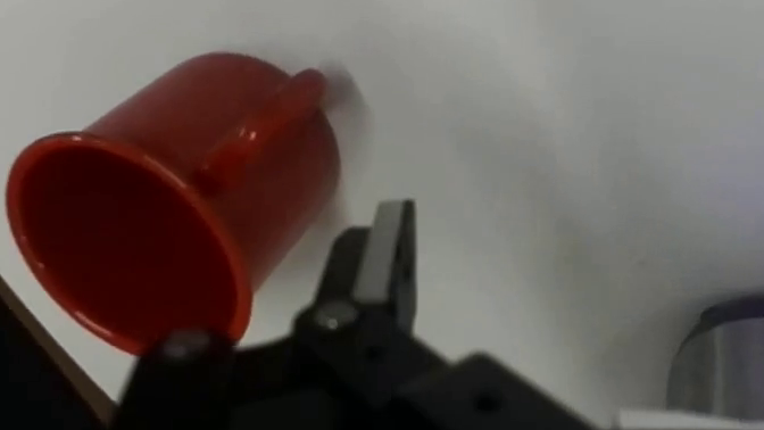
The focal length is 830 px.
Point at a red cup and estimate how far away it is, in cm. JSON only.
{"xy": [176, 149], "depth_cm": 25.8}
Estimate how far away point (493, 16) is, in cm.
27.8
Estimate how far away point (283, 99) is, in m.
0.267
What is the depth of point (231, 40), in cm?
31.8
